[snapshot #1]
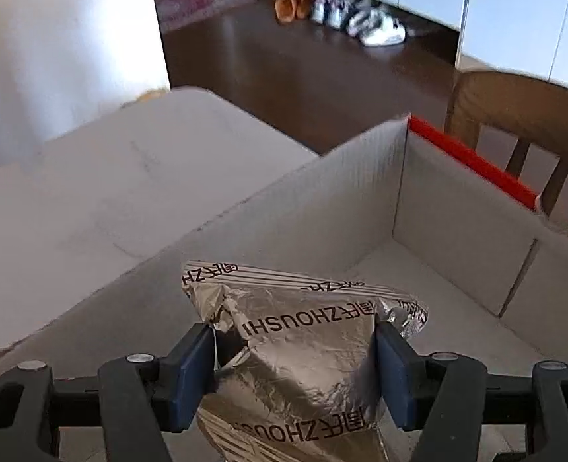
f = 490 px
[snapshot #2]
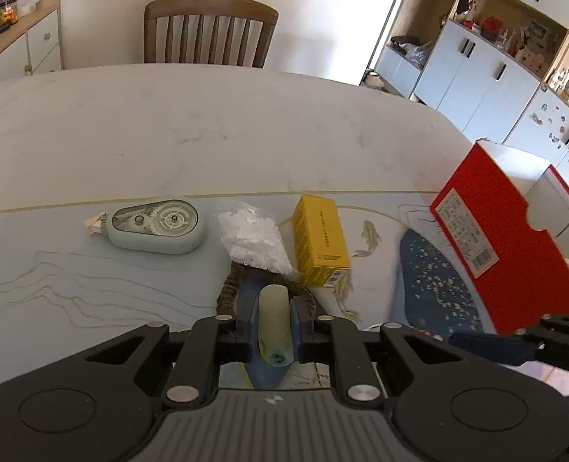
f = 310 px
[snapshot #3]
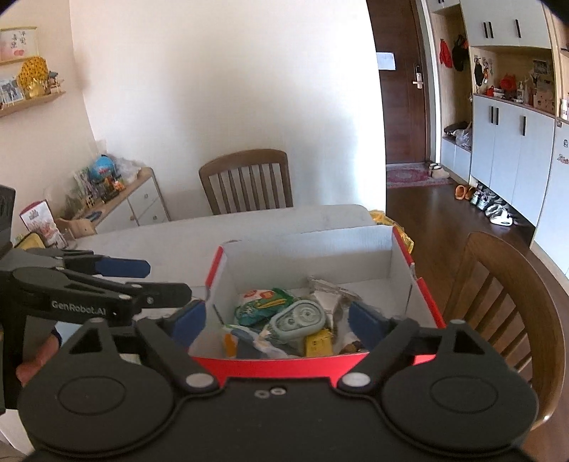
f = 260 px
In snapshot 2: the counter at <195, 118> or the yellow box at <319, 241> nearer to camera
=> The yellow box.
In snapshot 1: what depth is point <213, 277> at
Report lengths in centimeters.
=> ~17.1 cm.
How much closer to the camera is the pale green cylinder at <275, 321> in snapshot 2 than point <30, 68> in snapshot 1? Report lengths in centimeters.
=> 88.1 cm.
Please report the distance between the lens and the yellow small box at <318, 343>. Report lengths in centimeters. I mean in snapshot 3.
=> ~30.4 cm.
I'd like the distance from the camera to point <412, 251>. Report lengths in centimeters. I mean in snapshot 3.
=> ~160.7 cm.
